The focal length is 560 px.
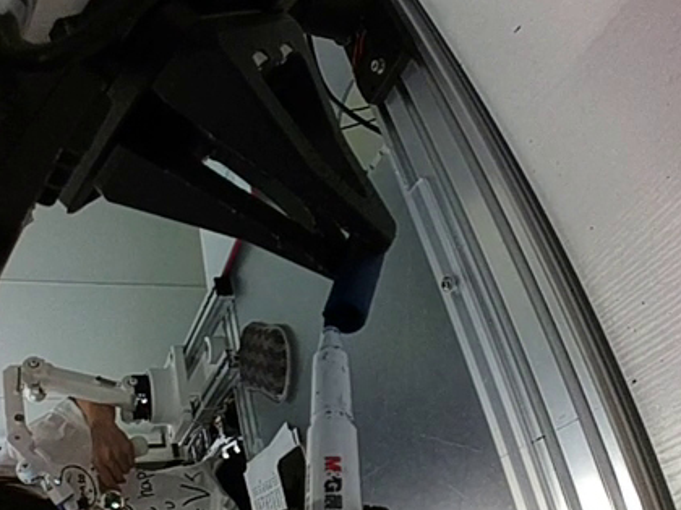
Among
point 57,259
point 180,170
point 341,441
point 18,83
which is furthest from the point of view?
point 57,259

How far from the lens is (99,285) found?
176.8 cm

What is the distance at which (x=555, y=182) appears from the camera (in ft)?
1.049

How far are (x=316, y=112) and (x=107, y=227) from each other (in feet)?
5.248

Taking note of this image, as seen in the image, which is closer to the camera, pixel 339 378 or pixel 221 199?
pixel 339 378

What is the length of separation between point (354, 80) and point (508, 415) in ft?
1.130

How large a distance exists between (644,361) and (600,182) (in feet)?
0.333

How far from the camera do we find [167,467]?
1027 mm

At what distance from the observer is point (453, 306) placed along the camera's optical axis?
383 millimetres

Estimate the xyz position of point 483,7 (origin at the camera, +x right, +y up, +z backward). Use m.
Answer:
(0.106, 0.182, -0.376)

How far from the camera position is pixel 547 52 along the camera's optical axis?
0.324m

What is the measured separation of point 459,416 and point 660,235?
18.9 cm

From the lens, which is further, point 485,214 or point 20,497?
point 20,497

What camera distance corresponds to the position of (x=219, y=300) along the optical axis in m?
0.830

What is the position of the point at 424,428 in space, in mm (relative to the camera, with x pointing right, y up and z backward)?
(63, -131, -406)

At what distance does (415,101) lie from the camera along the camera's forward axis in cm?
43.4

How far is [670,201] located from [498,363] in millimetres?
148

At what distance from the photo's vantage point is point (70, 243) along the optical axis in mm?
1607

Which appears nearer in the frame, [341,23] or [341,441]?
[341,441]

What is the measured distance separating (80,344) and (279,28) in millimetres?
2110

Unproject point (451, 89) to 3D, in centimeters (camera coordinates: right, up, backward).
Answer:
(8.3, 12.3, -39.8)

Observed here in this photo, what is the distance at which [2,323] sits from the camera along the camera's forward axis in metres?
1.791

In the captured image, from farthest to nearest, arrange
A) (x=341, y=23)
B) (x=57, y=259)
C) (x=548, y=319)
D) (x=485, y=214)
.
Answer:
(x=57, y=259)
(x=341, y=23)
(x=485, y=214)
(x=548, y=319)
